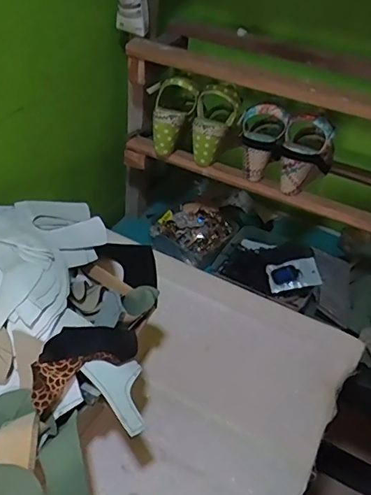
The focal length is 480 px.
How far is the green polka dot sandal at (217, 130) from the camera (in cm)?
89.5
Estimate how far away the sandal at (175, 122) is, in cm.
91.4
